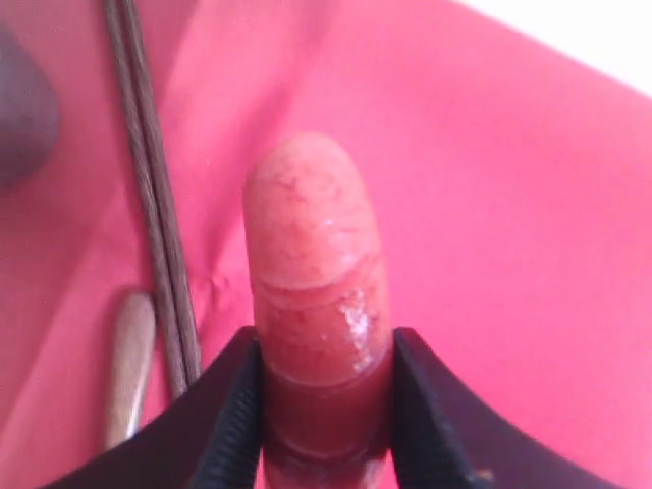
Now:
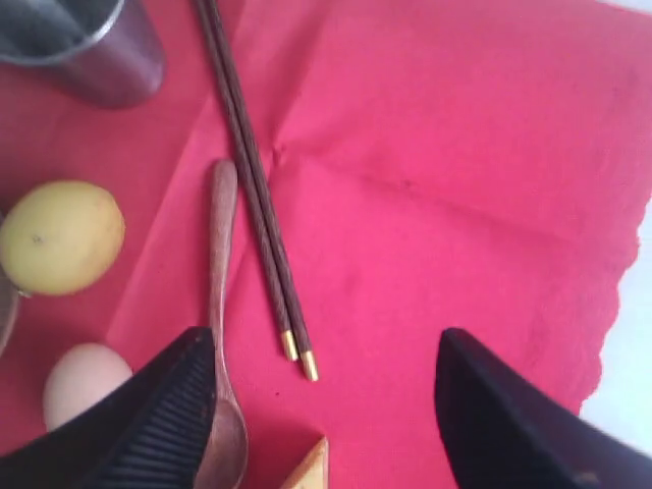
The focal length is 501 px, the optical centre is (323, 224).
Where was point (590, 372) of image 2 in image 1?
out of view
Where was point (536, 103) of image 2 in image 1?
[577, 250]
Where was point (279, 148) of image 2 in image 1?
[220, 282]
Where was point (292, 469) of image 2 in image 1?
out of view
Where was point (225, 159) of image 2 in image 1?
[139, 291]
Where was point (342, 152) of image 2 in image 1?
hidden
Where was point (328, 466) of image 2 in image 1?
out of view
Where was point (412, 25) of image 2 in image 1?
[421, 121]
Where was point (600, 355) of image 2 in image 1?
out of view
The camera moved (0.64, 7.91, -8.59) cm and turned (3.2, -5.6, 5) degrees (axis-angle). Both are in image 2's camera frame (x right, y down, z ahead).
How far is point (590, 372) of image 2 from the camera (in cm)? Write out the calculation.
In image 1: out of view, so can't triangulate
Depth ≈ 26.1 cm
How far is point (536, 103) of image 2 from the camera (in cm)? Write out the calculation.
In image 1: (577, 250)
Lens distortion: small
Without the rotation = (577, 250) rotated by (-3.2, 5.6, -5) degrees = (646, 255)
Parallax in y = 255 - 103 = 152 px
Pixels from centre = 255 - 224 = 31 px
Depth = (focal length × move down - pixels from centre × move ahead) / parallax = (501 × 7.91 - 31 × (-8.59)) / 152 = (3962.91 - (-266.29)) / 152 = 4229.2 / 152 = 27.8 cm
